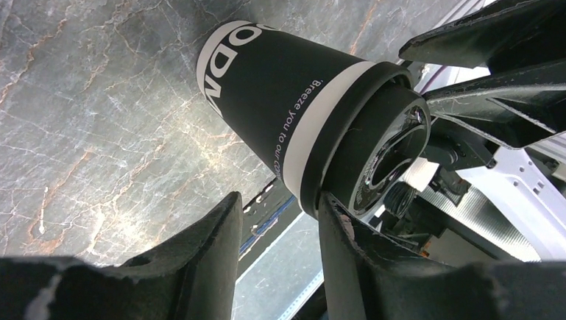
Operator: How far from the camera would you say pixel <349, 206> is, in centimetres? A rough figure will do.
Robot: Around 13 cm
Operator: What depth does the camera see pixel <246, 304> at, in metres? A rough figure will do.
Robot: Around 0.50 m
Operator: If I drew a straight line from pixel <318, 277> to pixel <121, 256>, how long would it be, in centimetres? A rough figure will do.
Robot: Around 60 cm
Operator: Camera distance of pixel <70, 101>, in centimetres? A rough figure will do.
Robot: Around 16 cm
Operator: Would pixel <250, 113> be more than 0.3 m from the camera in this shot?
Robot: No
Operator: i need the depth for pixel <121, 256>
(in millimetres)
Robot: Around 245 mm
